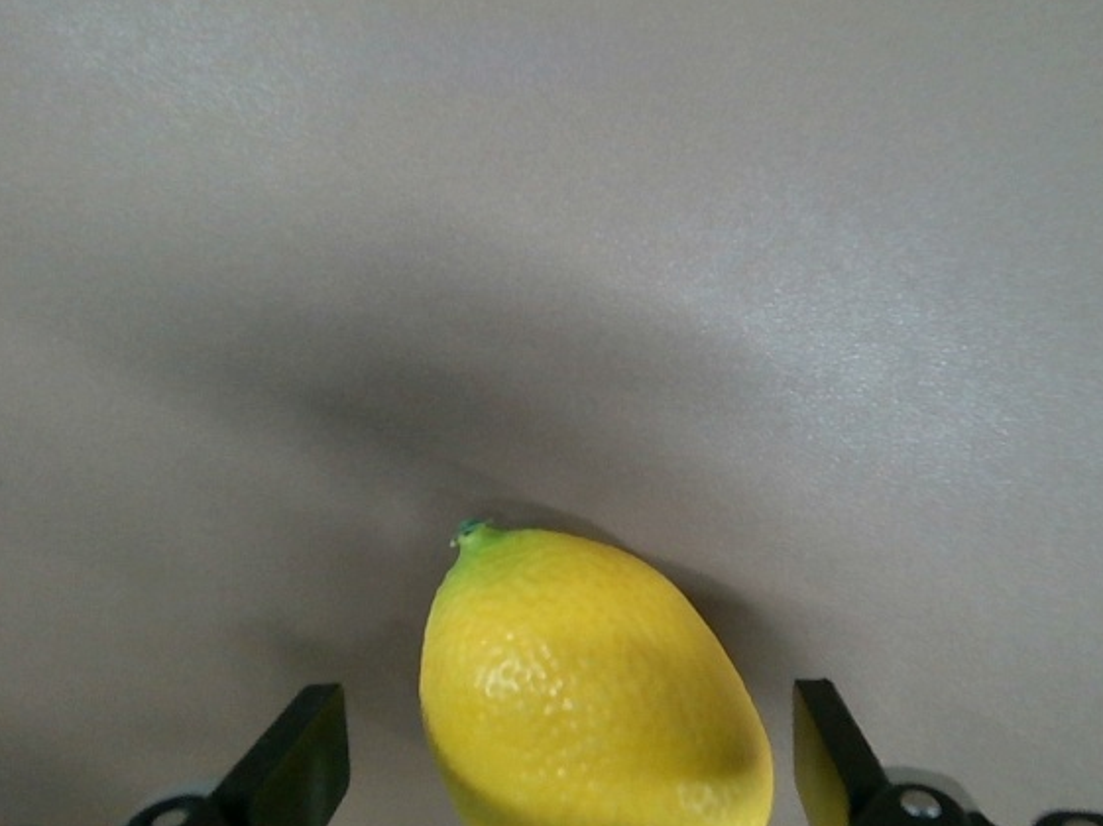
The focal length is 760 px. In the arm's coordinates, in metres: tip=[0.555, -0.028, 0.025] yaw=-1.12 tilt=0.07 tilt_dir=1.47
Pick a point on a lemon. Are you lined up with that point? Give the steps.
Lemon: pixel (590, 720)
Where the gripper would land: (572, 693)
Gap right in the picture ≈ 0.007 m
Gap up in the picture ≈ 0.007 m (measured in the arm's xy plane; from this camera angle, the point appears below the landing spot)
Picture right, in the arm's axes = (cos(yaw), sin(yaw)) = (cos(-1.12), sin(-1.12)) = (0.436, -0.900)
Picture up, in the arm's axes = (-sin(yaw), cos(yaw)) = (0.900, 0.436)
Move = gap right * picture right + gap up * picture up = 0.007 * (0.436, -0.900) + 0.007 * (0.900, 0.436) = (0.009, -0.003) m
Target = tip + move = (0.555, -0.028) + (0.009, -0.003) = (0.564, -0.031) m
Distance to move = sqrt(0.009^2 + (-0.003)^2) = 0.009 m
Lined up (within 0.02 m)? 0.009 < 0.02, so yes
